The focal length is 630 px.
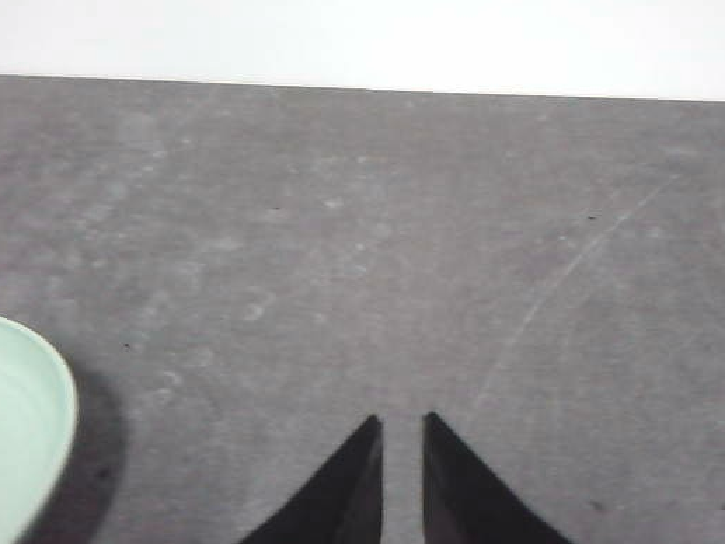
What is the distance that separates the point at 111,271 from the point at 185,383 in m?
0.116

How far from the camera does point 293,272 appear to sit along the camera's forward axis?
385 millimetres

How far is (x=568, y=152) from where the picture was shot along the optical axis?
551 mm

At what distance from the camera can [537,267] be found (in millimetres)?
392

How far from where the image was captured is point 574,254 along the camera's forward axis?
0.405m

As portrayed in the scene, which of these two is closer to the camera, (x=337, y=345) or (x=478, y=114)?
(x=337, y=345)

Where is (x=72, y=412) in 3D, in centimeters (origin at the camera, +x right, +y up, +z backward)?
(-11.1, -5.4, -25.0)

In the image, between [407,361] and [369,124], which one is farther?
[369,124]

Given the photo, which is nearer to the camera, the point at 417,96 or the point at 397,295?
the point at 397,295

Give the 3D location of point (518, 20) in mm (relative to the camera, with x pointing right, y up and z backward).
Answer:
(156, 253, -634)

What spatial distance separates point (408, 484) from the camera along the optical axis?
9.98 inches

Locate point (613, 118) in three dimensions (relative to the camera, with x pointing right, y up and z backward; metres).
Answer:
(0.253, 0.155, -0.630)

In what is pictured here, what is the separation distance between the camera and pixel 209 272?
385 mm

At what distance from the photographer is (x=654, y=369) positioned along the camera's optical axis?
31.1cm

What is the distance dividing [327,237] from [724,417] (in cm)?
25.1

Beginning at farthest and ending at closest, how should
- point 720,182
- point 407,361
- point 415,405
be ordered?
point 720,182 > point 407,361 > point 415,405

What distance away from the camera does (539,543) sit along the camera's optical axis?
2.97 inches

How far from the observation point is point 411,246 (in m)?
0.413

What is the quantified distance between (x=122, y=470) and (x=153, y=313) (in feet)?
0.352

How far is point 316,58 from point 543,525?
64.9 centimetres

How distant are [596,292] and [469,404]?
0.422 feet

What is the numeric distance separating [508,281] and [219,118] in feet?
1.162

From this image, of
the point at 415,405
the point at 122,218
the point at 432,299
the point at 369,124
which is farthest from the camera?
the point at 369,124
